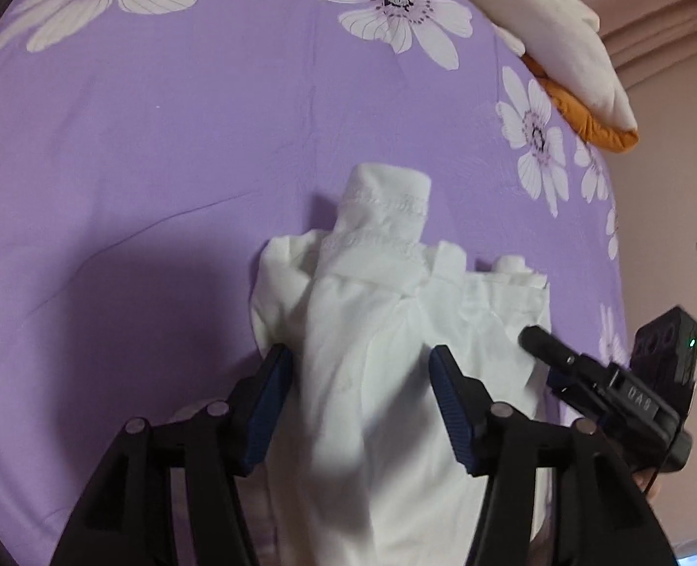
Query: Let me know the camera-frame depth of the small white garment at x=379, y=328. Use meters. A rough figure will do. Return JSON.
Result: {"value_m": 0.11}
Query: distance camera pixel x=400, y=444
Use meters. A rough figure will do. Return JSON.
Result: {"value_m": 0.11}
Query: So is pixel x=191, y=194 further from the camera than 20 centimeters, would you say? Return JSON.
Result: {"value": false}
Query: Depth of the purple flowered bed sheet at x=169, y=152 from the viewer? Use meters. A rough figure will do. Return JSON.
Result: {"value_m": 0.11}
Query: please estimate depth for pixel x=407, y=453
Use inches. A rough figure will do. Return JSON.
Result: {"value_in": 4}
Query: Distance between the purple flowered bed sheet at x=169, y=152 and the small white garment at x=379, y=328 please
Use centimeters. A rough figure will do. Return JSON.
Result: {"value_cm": 12}
